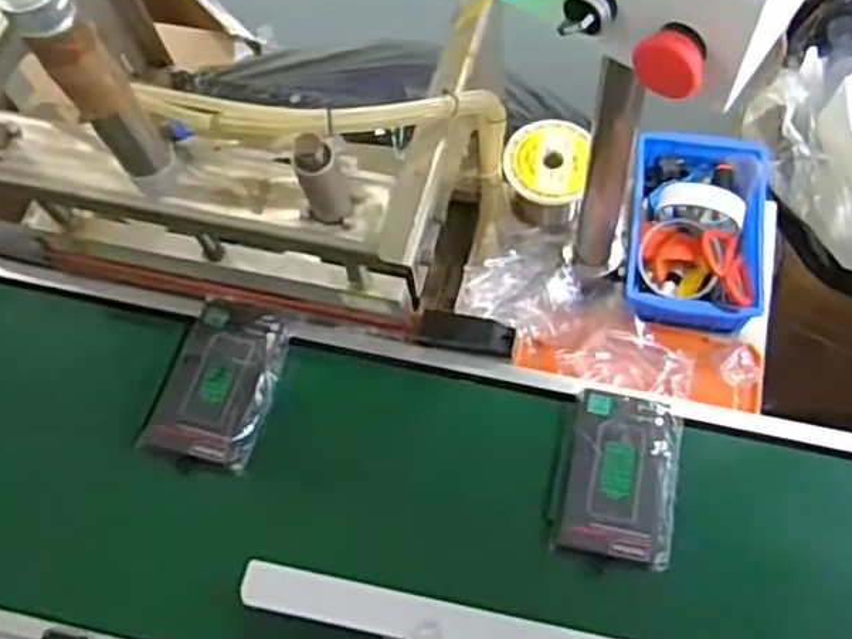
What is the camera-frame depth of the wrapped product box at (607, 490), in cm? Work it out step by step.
Edges: (637, 397), (606, 559)
Physical span across the line of sight ~ 13.9 cm
Span in pixels = sqrt((637 - 606)**2 + (559 - 397)**2) = 165 px
Focal length ~ 810 px
Depth = focal length * physical span / span in pixels = 810 * 13.9 / 165 = 68.2 cm
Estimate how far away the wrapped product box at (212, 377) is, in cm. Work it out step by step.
Edges: (252, 306), (188, 463)
Physical span across the line of sight ~ 15.1 cm
Span in pixels = sqrt((252 - 188)**2 + (463 - 306)**2) = 170 px
Depth = focal length * physical span / span in pixels = 810 * 15.1 / 170 = 71.9 cm
